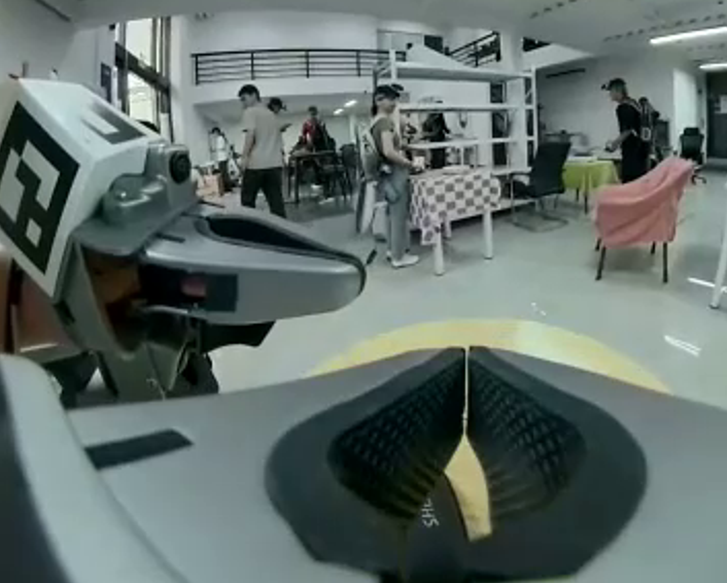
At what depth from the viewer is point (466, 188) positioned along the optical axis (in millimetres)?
2206

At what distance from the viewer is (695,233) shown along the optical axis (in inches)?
76.45

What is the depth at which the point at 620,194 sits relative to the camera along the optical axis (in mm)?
1662

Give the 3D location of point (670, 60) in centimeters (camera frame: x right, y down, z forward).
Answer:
(509.5, -374.6, 253.9)

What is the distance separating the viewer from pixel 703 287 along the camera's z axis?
4.412 feet

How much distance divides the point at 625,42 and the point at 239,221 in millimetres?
6382

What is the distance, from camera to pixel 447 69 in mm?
2623

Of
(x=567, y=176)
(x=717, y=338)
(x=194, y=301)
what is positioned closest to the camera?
(x=194, y=301)

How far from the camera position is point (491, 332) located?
1.891 feet

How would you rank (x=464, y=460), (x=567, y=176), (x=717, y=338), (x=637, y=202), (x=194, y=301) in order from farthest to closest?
(x=567, y=176) → (x=637, y=202) → (x=717, y=338) → (x=464, y=460) → (x=194, y=301)

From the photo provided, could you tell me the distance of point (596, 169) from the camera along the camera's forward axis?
2837 millimetres

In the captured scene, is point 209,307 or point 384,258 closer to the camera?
point 209,307

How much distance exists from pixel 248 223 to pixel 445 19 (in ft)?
13.99

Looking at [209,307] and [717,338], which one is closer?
[209,307]

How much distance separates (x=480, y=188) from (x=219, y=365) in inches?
86.74

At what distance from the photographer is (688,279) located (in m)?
1.47

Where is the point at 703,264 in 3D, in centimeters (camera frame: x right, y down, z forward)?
(260.2, -0.1, 152.6)

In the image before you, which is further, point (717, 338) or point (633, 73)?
point (633, 73)

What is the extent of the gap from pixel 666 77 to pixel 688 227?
3.60 metres

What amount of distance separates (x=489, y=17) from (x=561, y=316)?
3932mm

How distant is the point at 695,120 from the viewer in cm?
303.8

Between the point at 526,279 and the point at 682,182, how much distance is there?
1.35 meters

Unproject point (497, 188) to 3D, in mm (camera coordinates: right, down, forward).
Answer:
(1071, -818, 2273)
